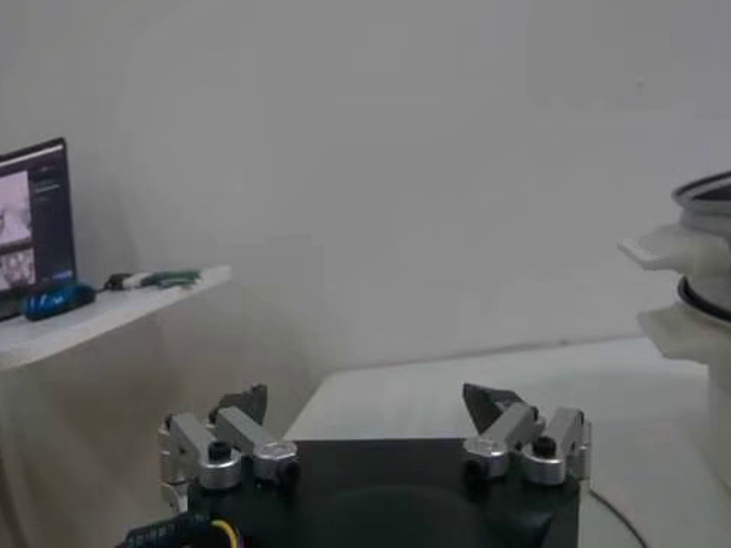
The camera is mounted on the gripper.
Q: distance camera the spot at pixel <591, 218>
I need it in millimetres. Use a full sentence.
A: Looking through the camera, the spot at pixel <591, 218> is about 666 mm away.
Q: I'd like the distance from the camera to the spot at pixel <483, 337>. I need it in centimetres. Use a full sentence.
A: The distance from the camera to the spot at pixel <483, 337> is 73.1 cm.
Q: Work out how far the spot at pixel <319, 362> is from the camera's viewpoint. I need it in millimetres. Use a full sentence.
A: In camera coordinates, the spot at pixel <319, 362> has a depth of 793 mm.
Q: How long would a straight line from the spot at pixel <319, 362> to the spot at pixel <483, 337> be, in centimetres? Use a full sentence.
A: The spot at pixel <483, 337> lies at a distance from the spot at pixel <319, 362> of about 26.1 cm.
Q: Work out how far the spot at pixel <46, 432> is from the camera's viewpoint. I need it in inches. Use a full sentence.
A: Measured from the camera, the spot at pixel <46, 432> is 36.8 in away.
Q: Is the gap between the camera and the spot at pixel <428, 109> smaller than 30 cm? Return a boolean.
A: false
